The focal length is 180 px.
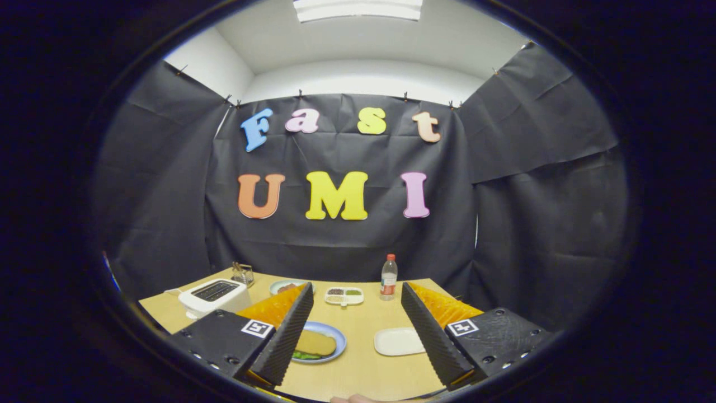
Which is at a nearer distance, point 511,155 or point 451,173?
point 511,155

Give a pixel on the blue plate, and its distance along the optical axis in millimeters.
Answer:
[335, 334], 368 millimeters

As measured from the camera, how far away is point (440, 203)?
1.056 m

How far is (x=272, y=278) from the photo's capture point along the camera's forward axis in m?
0.787

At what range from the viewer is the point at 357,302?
607 mm

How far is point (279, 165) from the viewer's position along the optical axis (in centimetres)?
101.5

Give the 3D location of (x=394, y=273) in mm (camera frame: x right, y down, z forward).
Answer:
(122, 303, 646)

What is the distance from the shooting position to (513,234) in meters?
0.675

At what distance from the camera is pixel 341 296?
2.147ft

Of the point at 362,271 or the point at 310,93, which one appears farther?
the point at 310,93

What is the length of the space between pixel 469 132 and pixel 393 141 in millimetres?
566

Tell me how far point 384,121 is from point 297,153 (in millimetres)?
626

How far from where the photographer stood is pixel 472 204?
1.003 metres

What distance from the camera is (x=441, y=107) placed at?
1099mm

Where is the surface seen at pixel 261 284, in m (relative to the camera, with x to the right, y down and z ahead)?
(-0.484, 0.431, 0.678)

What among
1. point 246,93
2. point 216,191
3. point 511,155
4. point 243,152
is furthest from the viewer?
point 246,93

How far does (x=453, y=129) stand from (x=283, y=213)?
51.72 inches

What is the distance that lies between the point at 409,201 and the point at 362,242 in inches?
15.29
